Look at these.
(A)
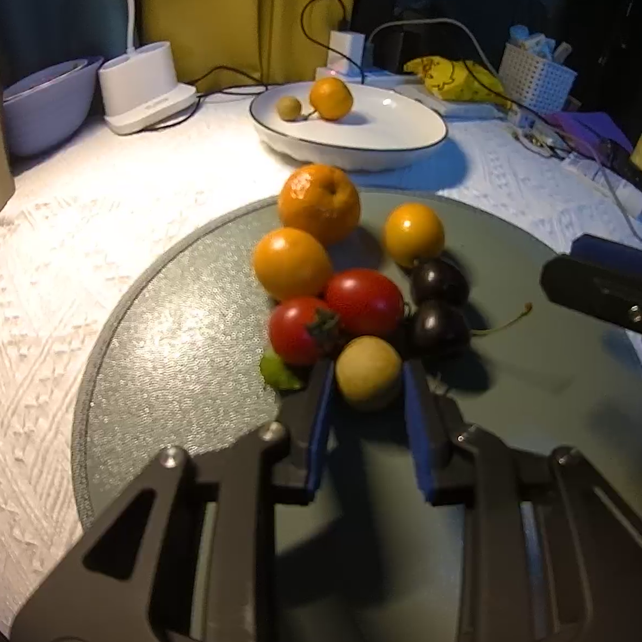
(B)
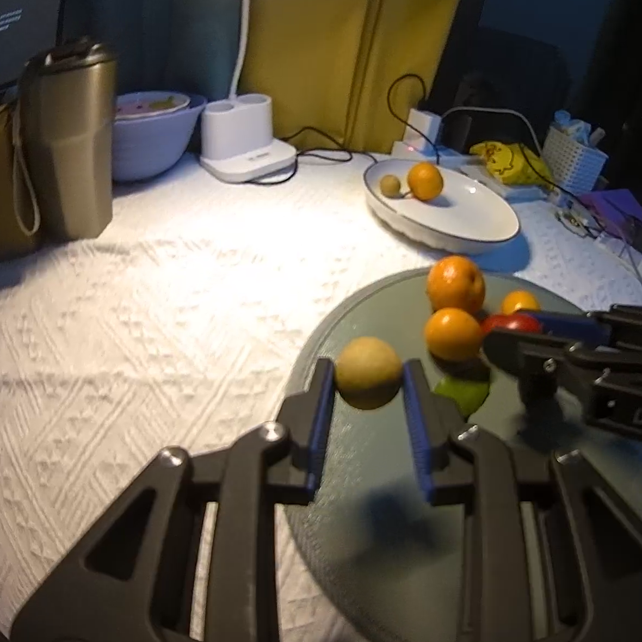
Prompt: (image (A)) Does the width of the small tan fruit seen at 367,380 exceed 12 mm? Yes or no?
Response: Yes.

